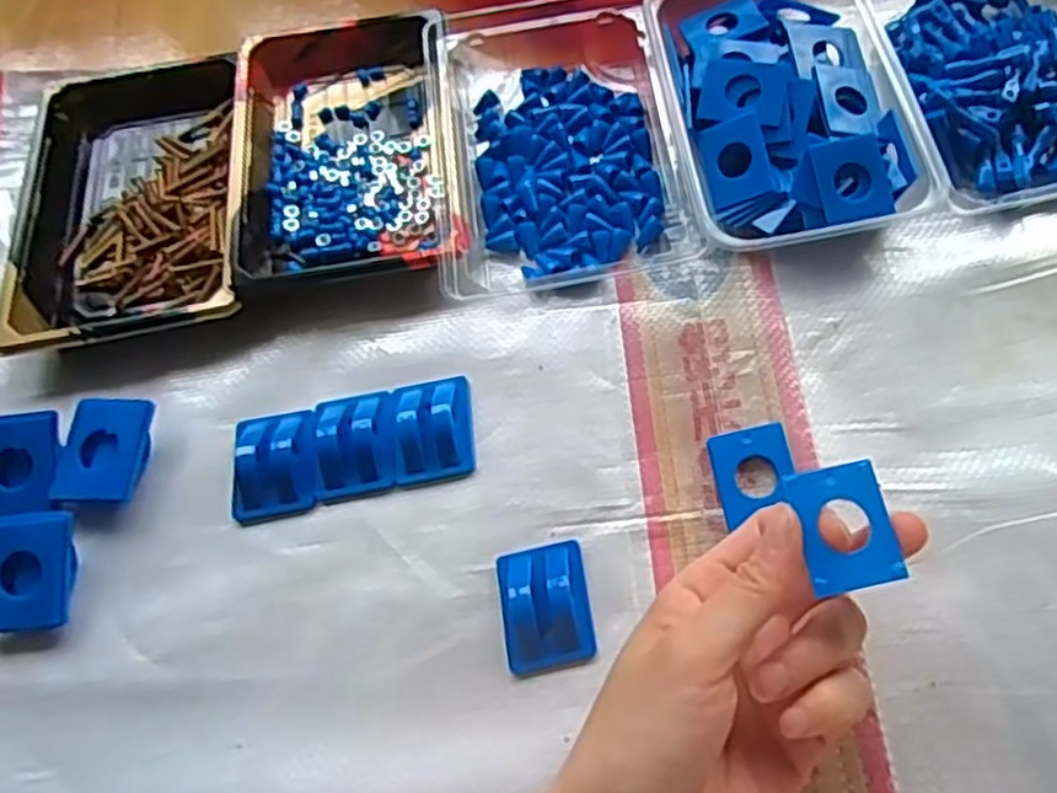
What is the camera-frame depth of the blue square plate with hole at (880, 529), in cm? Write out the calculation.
Opposite edges: (823, 467), (865, 589)
True size across the line of sight ~ 4.3 cm
Size in the image = sqrt((865 - 823)**2 + (589 - 467)**2) = 129 px
Focal length ~ 850 px
Distance = focal length * true size / size in the image = 850 * 4.3 / 129 = 28.3 cm
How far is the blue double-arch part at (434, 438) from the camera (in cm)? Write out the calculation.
Opposite edges: (434, 380), (434, 483)
True size across the line of sight ~ 4.5 cm
Size in the image = 483 - 380 = 103 px
Distance = focal length * true size / size in the image = 850 * 4.5 / 103 = 37.1 cm
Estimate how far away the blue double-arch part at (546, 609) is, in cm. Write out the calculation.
Opposite edges: (534, 547), (555, 671)
True size across the line of sight ~ 4.9 cm
Size in the image = sqrt((555 - 534)**2 + (671 - 547)**2) = 126 px
Distance = focal length * true size / size in the image = 850 * 4.9 / 126 = 33.1 cm
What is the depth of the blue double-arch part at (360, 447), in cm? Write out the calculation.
Opposite edges: (355, 396), (355, 497)
True size across the line of sight ~ 4.4 cm
Size in the image = 497 - 396 = 101 px
Distance = focal length * true size / size in the image = 850 * 4.4 / 101 = 37.0 cm
